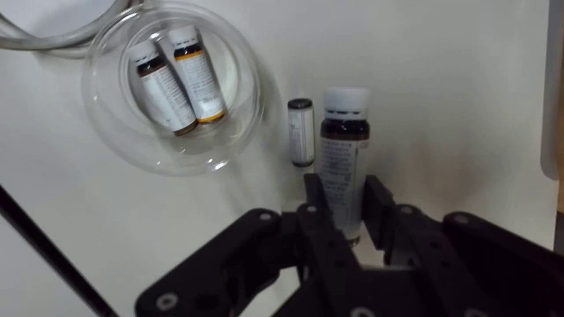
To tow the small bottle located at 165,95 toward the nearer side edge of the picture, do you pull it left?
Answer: yes
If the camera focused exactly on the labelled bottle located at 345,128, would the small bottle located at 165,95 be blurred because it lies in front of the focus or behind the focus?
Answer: behind the focus
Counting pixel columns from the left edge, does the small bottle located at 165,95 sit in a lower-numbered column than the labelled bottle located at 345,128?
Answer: yes
